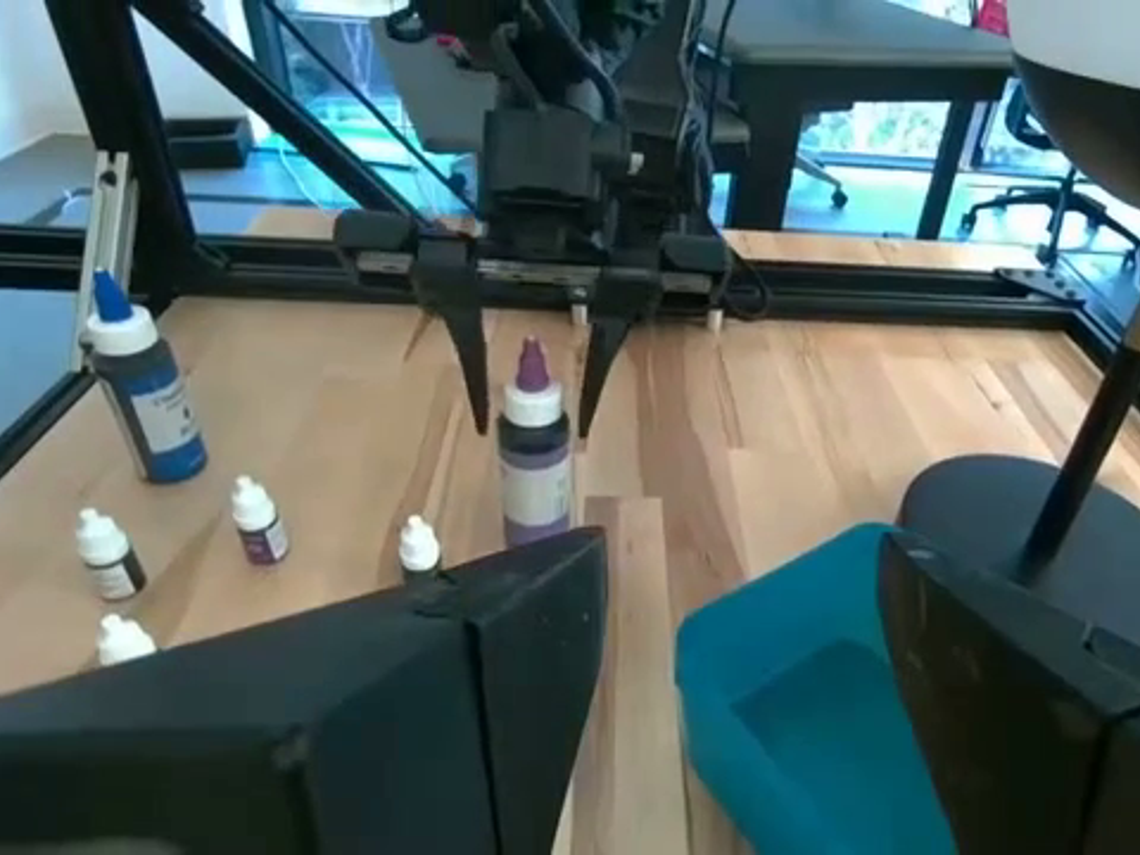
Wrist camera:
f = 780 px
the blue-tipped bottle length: 10.9 centimeters
